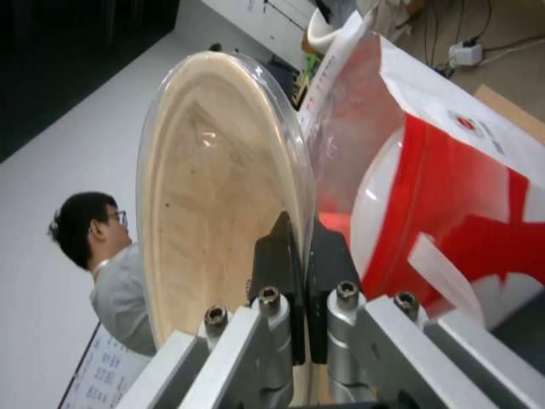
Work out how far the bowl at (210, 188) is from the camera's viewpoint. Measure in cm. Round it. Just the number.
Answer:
19
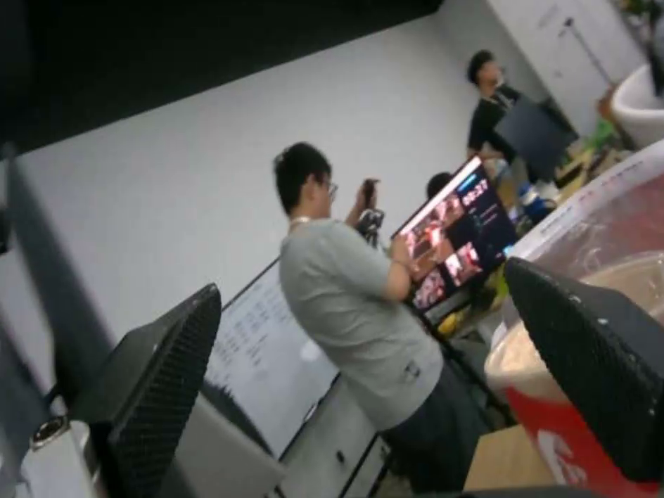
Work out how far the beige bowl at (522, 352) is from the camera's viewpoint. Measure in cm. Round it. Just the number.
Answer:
40
